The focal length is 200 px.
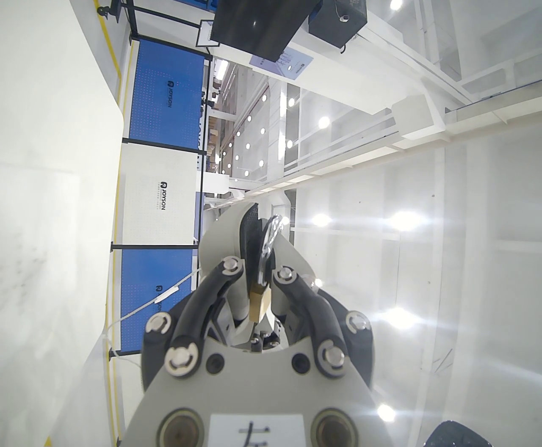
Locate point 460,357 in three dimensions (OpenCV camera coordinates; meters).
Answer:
(3.764, 2.551, 3.494)

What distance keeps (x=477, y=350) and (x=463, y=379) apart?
67.5 cm

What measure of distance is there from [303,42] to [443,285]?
16.124 feet

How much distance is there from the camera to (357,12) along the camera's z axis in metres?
2.066

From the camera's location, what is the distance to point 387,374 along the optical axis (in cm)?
479.0

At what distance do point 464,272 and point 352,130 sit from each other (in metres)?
4.214

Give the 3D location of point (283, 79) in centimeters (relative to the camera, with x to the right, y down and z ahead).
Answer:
(32.1, -234.0, 321.1)

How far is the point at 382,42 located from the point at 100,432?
6709mm

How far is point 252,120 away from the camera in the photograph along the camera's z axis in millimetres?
9233

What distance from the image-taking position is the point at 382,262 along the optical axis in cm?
495.4

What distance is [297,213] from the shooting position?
784.7cm

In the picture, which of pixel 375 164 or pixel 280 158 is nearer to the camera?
pixel 375 164

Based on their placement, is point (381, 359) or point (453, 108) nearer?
point (453, 108)

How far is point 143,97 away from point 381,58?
3605 millimetres

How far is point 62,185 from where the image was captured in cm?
27.0

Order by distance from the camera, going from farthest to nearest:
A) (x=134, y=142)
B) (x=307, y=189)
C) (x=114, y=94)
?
(x=307, y=189) > (x=134, y=142) > (x=114, y=94)

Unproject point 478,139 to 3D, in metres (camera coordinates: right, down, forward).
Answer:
(3.845, -1.502, 3.300)

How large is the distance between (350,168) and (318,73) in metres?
3.238

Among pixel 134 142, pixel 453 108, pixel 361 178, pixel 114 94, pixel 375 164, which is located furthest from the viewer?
pixel 361 178

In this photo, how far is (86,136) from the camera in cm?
32.8

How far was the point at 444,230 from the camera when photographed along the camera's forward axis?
382.0 cm

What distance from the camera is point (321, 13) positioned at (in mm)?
2151

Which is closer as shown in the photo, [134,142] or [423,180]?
[134,142]
